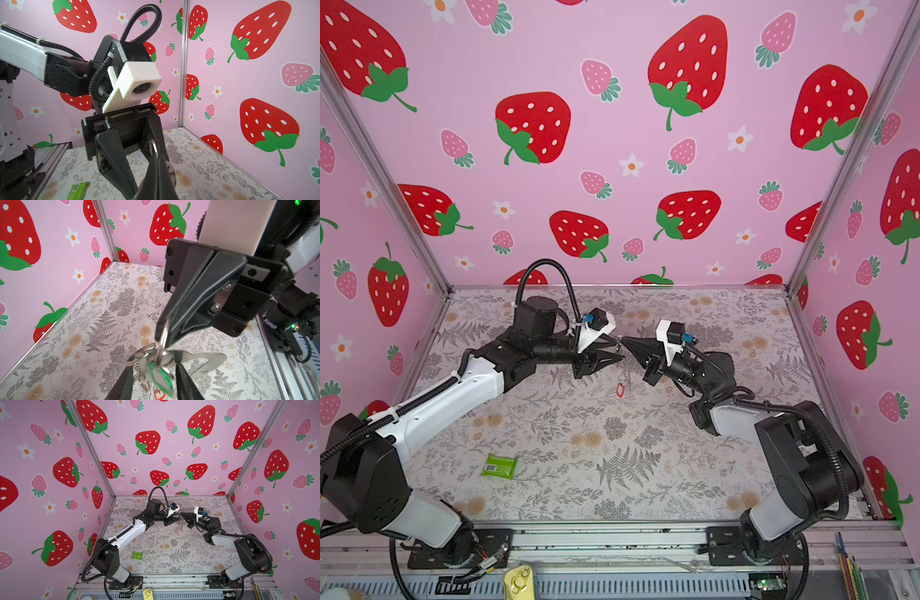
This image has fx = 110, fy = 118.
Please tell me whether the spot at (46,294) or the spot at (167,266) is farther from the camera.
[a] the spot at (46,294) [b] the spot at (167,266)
[a] the spot at (46,294)
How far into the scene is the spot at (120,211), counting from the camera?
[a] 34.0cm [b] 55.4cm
[b] 55.4cm
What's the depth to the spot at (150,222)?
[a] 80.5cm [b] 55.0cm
[b] 55.0cm
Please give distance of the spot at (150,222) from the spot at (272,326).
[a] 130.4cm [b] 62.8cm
[b] 62.8cm
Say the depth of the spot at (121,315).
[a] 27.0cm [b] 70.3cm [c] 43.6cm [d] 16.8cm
[c] 43.6cm
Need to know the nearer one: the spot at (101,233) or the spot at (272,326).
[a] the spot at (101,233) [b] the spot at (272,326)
[b] the spot at (272,326)
